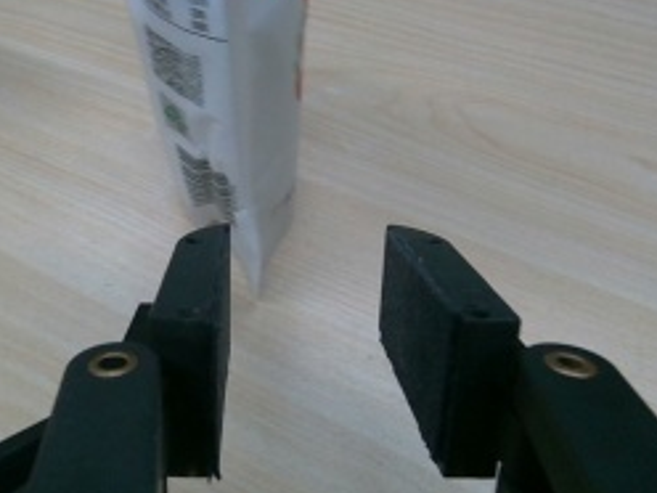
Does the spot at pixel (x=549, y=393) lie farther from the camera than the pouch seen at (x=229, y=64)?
no
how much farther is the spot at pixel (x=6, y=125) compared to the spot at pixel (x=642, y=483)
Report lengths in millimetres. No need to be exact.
173 mm
